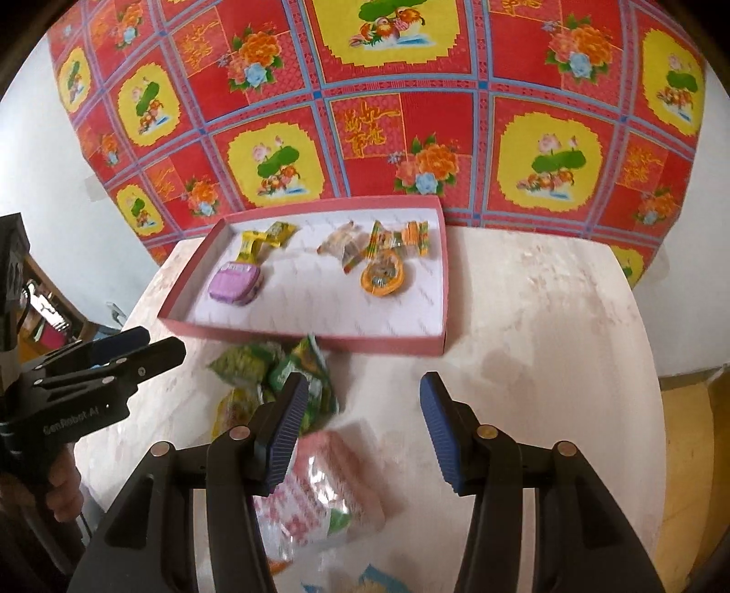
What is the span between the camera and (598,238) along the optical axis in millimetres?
250

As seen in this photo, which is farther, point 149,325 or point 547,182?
point 149,325

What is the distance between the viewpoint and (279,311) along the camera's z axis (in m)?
0.251

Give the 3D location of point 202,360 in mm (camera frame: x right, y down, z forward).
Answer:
(-156, 52, 232)

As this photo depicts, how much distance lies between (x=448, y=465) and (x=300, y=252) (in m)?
0.269

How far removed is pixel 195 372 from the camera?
0.740ft

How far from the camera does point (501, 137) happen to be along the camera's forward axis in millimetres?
202

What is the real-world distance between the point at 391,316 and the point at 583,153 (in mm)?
251

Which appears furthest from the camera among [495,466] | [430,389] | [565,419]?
[565,419]

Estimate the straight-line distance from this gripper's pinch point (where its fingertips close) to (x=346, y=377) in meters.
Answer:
0.077

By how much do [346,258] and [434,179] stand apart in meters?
0.122

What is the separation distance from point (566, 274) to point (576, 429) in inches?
5.89

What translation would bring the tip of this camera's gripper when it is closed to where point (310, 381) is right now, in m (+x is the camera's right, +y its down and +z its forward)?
(-0.035, 0.010, 0.039)

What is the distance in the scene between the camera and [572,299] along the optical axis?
0.203 m

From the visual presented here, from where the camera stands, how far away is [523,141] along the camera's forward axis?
0.196 metres

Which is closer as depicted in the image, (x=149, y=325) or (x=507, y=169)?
(x=507, y=169)

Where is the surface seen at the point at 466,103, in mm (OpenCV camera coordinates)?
(87, -176, 185)

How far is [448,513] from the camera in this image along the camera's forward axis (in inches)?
5.21

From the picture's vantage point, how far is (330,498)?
125mm

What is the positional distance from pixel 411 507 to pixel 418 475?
2.2 centimetres

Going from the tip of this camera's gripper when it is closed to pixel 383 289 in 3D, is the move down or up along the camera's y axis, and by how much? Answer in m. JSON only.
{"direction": "up", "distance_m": 0.050}

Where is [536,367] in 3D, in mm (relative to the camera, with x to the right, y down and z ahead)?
(127, 46, 178)

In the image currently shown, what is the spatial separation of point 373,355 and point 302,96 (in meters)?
0.242

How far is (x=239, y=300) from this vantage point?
25.6cm

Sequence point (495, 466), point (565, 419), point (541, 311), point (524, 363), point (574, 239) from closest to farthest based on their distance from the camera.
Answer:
point (495, 466) < point (565, 419) < point (524, 363) < point (541, 311) < point (574, 239)

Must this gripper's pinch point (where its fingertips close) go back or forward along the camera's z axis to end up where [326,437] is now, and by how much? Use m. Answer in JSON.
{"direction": "forward", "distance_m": 0.021}

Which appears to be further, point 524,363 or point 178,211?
point 178,211
